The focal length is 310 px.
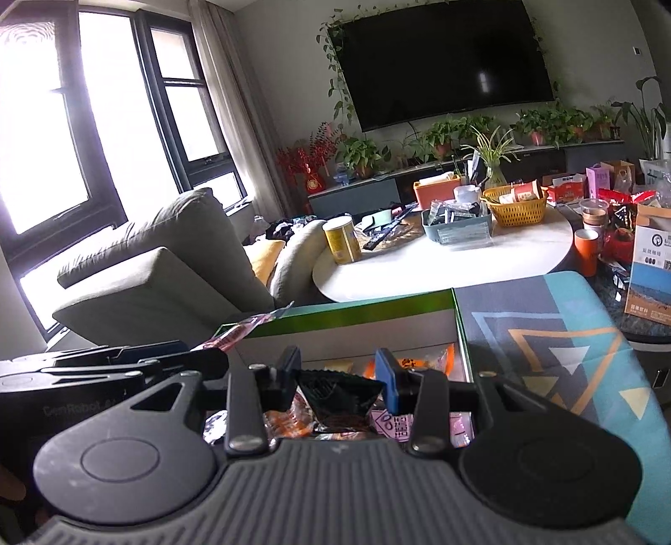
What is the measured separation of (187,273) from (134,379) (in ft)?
1.481

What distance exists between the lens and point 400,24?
5.609ft

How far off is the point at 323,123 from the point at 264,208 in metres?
0.808

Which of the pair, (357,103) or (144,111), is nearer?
(144,111)

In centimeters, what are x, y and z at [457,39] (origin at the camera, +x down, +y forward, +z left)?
(-177.3, 167.1, -88.1)

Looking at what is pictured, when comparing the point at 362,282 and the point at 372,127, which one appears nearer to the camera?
the point at 362,282

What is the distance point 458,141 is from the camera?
1.984 meters

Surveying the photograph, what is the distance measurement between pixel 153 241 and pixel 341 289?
0.436 m

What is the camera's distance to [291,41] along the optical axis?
1.941m

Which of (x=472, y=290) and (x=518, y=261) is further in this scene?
(x=518, y=261)

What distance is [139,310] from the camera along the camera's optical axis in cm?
49.9

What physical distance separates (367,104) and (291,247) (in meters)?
1.782

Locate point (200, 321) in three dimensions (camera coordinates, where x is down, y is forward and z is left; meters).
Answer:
(0.079, 0.533, 0.255)

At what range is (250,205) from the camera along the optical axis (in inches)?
87.04

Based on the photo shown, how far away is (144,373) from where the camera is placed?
4.67 inches

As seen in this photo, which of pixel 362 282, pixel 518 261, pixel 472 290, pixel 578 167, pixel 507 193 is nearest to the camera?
pixel 472 290

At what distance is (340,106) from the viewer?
214.5 centimetres

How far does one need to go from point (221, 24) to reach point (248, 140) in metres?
1.116

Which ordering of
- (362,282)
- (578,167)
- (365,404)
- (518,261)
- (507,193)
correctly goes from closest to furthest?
1. (365,404)
2. (518,261)
3. (362,282)
4. (507,193)
5. (578,167)

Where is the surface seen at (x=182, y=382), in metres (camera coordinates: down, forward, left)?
(0.030, 0.079, 0.045)

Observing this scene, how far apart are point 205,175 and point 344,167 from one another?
3.408ft

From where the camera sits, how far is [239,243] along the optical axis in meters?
0.624

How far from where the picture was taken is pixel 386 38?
5.879ft
